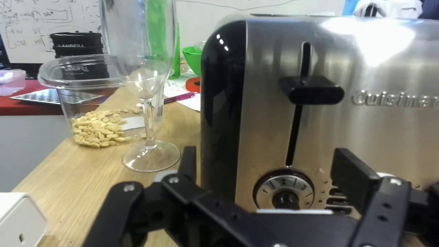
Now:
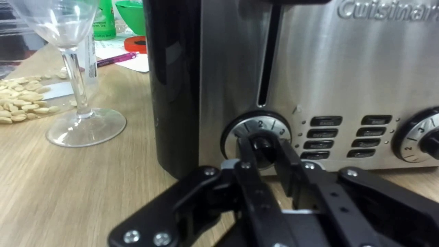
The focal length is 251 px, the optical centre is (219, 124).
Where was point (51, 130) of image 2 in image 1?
[125, 156]
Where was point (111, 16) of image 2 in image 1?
[178, 60]
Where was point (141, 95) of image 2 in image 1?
[194, 132]
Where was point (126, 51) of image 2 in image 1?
[186, 91]
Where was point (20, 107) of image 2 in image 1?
[106, 136]
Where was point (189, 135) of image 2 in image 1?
[225, 175]
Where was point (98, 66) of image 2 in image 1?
[163, 103]
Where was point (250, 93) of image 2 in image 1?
[273, 149]
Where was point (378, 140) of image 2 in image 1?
hidden
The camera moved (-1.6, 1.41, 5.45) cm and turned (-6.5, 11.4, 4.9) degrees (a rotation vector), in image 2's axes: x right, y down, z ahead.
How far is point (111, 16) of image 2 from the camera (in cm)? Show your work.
In image 1: (178, 60)
Lens distortion: small
With the camera's turn undone = (178, 60) rotated by (6.5, -11.4, -4.9) degrees = (114, 30)
Parallax in y = 30 − 16 = 14 px
Pixels from centre = 30 − 124 = -94 px
Depth = (focal length × move down − pixels from centre × move ahead) / parallax = (251 × 1.41 − (-94) × 5.45) / 14 = (353.91 − (-512.3)) / 14 = 866.21 / 14 = 61.9 cm
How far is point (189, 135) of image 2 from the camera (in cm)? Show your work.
In image 1: (225, 175)
Lens distortion: small
With the camera's turn undone = (225, 175) rotated by (6.5, -11.4, -4.9) degrees = (178, 148)
Parallax in y = 148 − 135 = 13 px
Pixels from centre = 148 − 124 = 24 px
Depth = (focal length × move down − pixels from centre × move ahead) / parallax = (251 × 1.41 − 24 × 5.45) / 13 = (353.91 − 130.8) / 13 = 223.11 / 13 = 17.2 cm
